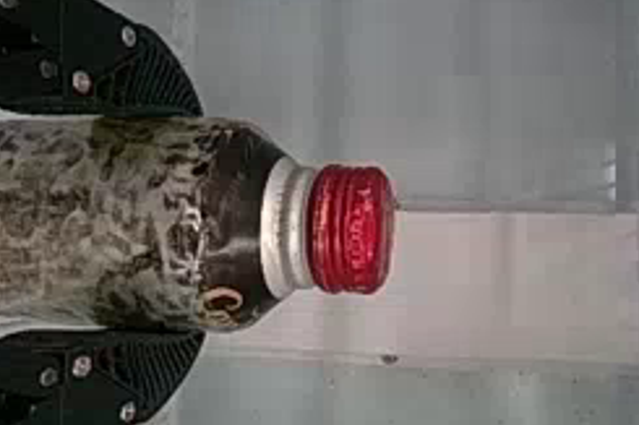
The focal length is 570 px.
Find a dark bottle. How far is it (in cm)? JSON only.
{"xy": [149, 225], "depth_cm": 14.4}
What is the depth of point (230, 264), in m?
0.14
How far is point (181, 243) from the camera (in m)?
0.14
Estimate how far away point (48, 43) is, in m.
0.12
